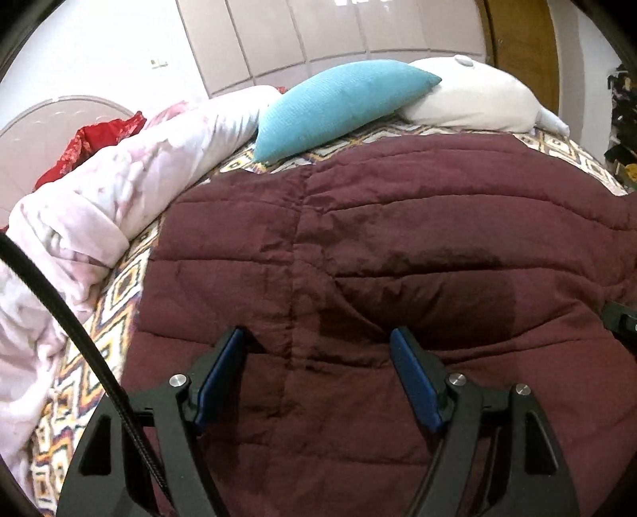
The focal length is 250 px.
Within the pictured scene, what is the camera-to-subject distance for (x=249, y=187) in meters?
0.166

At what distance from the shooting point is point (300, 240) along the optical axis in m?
0.138

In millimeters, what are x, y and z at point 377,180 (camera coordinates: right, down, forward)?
(38, -54, 145)

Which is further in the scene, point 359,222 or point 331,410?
point 359,222

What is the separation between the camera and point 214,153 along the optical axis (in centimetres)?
53.6

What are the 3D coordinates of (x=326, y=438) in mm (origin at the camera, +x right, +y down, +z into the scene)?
(4, 73, 85)

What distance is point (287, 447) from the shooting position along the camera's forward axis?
84mm

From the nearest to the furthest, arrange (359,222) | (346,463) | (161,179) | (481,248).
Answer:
(346,463) → (481,248) → (359,222) → (161,179)

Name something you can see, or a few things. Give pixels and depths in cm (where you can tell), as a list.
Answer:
- wooden door [521,47]
- teal pillow [338,103]: 38.9 cm
- white plush pillow [477,95]: 34.5 cm
- patterned bedsheet [112,302]: 29.6 cm
- bunched pink-white blanket [100,207]
- large dark maroon quilted comforter [398,238]: 11.7 cm

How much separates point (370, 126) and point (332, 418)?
59.6cm

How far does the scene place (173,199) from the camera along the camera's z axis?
0.484 m

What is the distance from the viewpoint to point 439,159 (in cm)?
13.3

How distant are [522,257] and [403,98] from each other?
1.506ft

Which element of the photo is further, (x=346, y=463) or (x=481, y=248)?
(x=481, y=248)

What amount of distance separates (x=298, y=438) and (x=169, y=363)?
71 millimetres

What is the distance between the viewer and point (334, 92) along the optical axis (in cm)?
38.3

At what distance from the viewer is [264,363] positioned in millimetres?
107

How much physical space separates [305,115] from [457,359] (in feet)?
1.488
